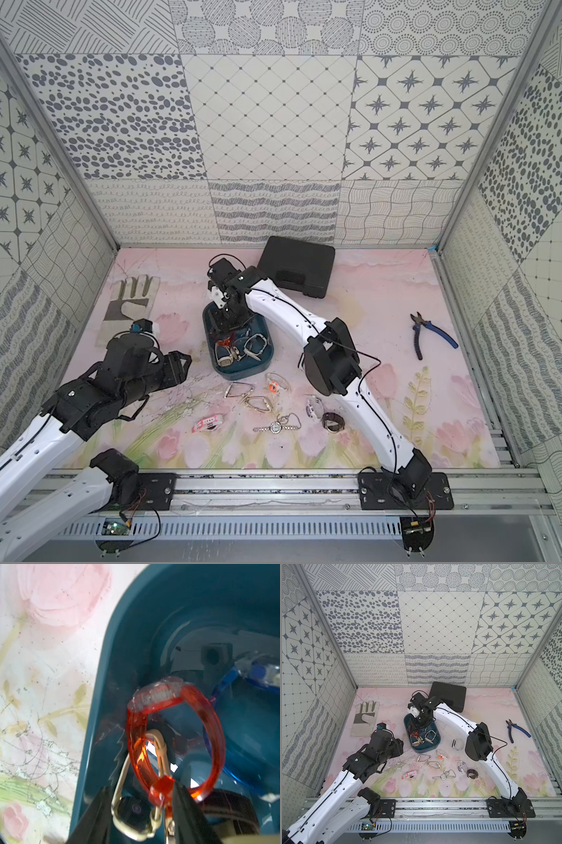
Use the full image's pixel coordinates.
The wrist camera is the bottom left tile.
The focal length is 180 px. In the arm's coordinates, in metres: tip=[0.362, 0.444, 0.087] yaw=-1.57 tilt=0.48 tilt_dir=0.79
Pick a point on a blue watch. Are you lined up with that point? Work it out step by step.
Blue watch: at (273, 675)
Going straight down, the gripper lands at: (161, 756)
Gap right in the picture: about 0.060 m
Gap up in the picture: about 0.059 m
Picture right, in the arm's axes = (cos(yaw), sin(yaw)) = (cos(-1.57), sin(-1.57)) = (0.001, -1.000)
Picture up, in the arm's axes = (-sin(yaw), cos(yaw)) = (1.000, 0.001)
Move = gap right * picture right + gap up * picture up = 0.060 * (0.001, -1.000) + 0.059 * (1.000, 0.001) = (0.059, -0.060) m
New position = tip + move = (0.362, 0.444) + (0.059, -0.060) = (0.421, 0.384) m
Distance to move = sqrt(0.059^2 + (-0.060)^2) = 0.084 m
Lined up (within 0.02 m)? 0.084 >= 0.02, so no
